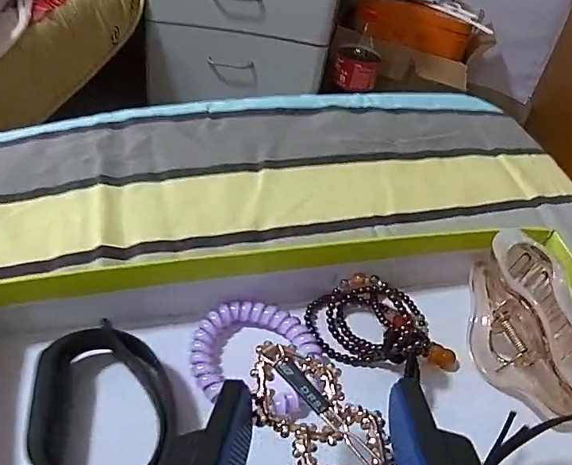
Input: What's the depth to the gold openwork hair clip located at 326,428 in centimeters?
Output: 12.3 cm.
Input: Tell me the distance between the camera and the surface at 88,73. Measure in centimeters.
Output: 80.4 cm.
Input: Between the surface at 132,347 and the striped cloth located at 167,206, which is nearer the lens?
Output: The surface at 132,347.
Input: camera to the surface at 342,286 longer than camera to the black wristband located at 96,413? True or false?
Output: True.
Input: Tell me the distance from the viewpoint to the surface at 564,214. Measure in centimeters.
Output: 28.8 cm.
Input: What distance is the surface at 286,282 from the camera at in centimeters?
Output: 20.0 cm.
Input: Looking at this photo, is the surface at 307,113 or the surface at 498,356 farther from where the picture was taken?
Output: The surface at 307,113.
